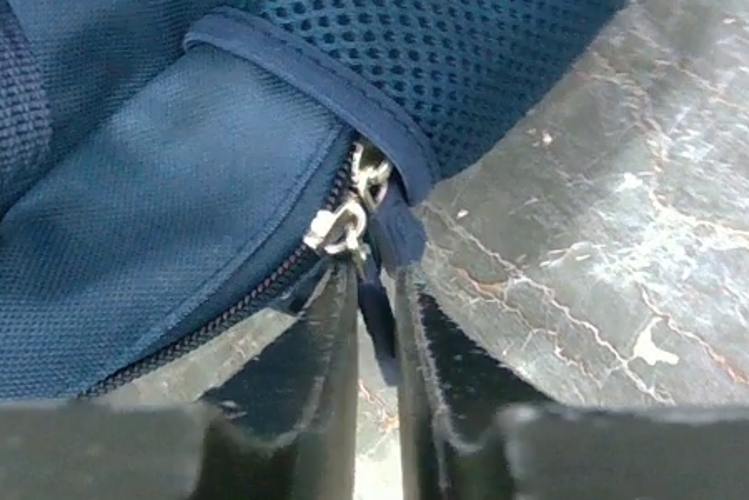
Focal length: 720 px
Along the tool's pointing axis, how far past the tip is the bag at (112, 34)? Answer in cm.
5 centimetres
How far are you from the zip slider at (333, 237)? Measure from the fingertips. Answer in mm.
12 millimetres
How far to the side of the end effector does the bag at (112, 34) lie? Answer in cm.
6 centimetres left
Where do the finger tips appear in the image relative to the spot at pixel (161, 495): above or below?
above
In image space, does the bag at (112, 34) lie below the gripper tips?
no
